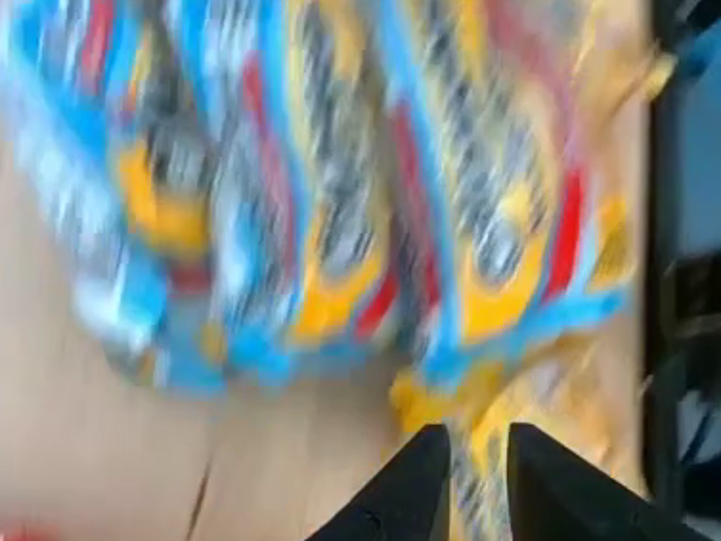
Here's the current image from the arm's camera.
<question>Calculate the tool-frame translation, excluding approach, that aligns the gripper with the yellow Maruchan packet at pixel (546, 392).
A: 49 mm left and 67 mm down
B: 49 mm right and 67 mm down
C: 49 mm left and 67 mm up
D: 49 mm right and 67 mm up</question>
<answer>B</answer>
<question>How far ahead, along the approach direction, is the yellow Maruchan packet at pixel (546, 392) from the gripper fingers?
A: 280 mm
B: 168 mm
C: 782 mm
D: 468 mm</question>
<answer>B</answer>
